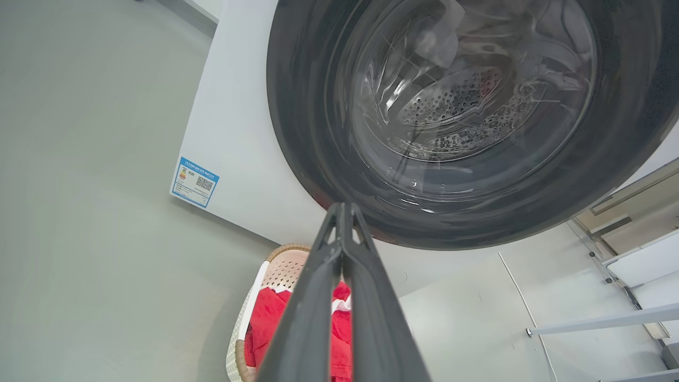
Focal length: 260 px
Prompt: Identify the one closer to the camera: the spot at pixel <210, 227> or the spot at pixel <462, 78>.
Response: The spot at pixel <462, 78>.

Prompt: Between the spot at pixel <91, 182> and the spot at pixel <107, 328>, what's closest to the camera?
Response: That would be the spot at pixel <107, 328>.

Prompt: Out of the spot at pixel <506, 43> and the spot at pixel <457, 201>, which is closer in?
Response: The spot at pixel <506, 43> is nearer the lens.

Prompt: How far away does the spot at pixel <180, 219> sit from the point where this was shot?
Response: Somewhere near 52.8 centimetres.

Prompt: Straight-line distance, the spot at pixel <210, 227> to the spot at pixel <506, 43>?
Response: Close to 60.0 centimetres.

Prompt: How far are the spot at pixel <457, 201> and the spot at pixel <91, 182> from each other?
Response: That's roughly 67.1 centimetres.

